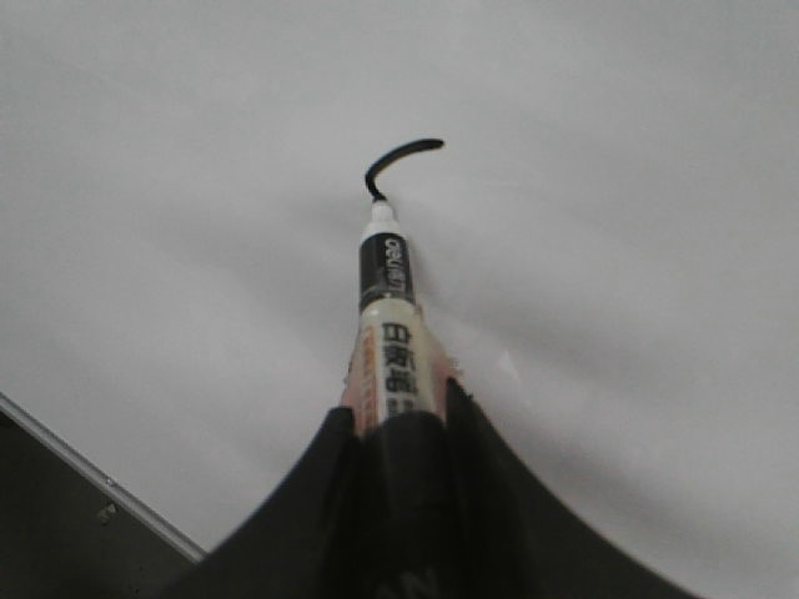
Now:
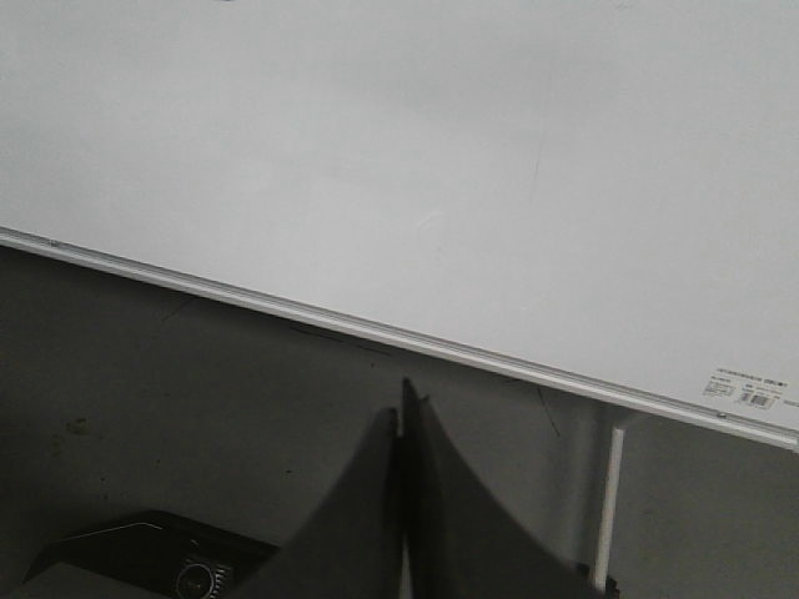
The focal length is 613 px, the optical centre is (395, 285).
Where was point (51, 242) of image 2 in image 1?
[97, 479]
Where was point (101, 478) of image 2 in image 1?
[128, 569]
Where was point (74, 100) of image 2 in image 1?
[155, 375]
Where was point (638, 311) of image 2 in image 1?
out of view
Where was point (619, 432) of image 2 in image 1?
out of view
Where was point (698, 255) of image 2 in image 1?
out of view
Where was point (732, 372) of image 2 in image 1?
out of view
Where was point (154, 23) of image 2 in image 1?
[279, 353]
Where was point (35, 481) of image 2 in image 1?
[64, 549]
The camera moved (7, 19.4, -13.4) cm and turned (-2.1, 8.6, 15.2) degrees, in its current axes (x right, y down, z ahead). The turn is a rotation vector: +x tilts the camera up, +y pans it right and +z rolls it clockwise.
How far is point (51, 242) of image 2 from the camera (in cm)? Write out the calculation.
Match in image 1: (97, 479)
Lens distortion: small
Without the rotation = (97, 479) rotated by (2.1, -8.6, -15.2) degrees = (45, 558)
Parallax in y = 558 - 242 = 316 px
Pixels from centre = 558 - 285 = 273 px
Depth = (focal length * move down - pixels from centre * move ahead) / parallax = (613 * 19.4 - 273 * (-13.4)) / 316 = (11892.2 - (-3658.2)) / 316 = 15550.4 / 316 = 49.2 cm
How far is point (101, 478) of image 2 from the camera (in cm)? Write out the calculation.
Match in image 1: (128, 569)
Lens distortion: small
Without the rotation = (128, 569) rotated by (2.1, -8.6, -15.2) degrees = (106, 636)
Parallax in y = 636 - 478 = 158 px
Pixels from centre = 636 - 285 = 351 px
Depth = (focal length * move down - pixels from centre * move ahead) / parallax = (613 * 19.4 - 351 * (-13.4)) / 158 = (11892.2 - (-4703.4)) / 158 = 16595.6 / 158 = 105.0 cm
